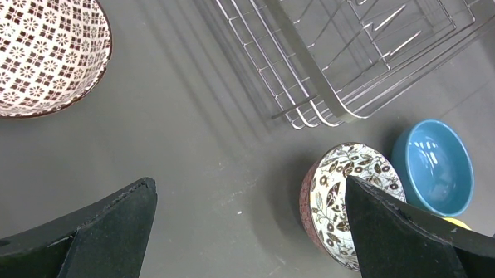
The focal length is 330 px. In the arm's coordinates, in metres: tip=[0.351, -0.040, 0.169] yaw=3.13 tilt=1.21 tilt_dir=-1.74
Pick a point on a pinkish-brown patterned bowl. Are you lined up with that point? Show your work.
Pinkish-brown patterned bowl: pixel (44, 35)
Going straight down, the gripper lands at: (182, 214)
Error right in the image ≈ -0.126 m
Error up in the image ≈ 0.133 m
Image right, in the arm's axes = (cos(yaw), sin(yaw)) = (cos(3.13), sin(3.13)) = (-1.000, 0.012)
Image up, in the arm's axes = (-sin(yaw), cos(yaw)) = (-0.012, -1.000)
Move = error right × image right + error up × image up = -0.126 × (-1.000, 0.012) + 0.133 × (-0.012, -1.000) = (0.124, -0.135) m
Target = tip + move = (0.351, -0.040) + (0.124, -0.135) = (0.475, -0.175) m
Length of the move = √(0.124² + (-0.135)²) = 0.183 m
Lined up (within 0.02 m)? 0.183 ≥ 0.02, so no
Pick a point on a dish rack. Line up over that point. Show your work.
Dish rack: pixel (339, 24)
Going straight down, the gripper lands at: (182, 214)
Error right in the image ≈ 0.187 m
Error up in the image ≈ 0.250 m
Image right, in the arm's axes = (cos(yaw), sin(yaw)) = (cos(3.13), sin(3.13)) = (-1.000, 0.012)
Image up, in the arm's axes = (-sin(yaw), cos(yaw)) = (-0.012, -1.000)
Move = error right × image right + error up × image up = 0.187 × (-1.000, 0.012) + 0.250 × (-0.012, -1.000) = (-0.190, -0.248) m
Target = tip + move = (0.351, -0.040) + (-0.190, -0.248) = (0.161, -0.288) m
Length of the move = √((-0.190)² + (-0.248)²) = 0.312 m
Lined up already (within 0.02 m)? 0.312 ≥ 0.02, so no
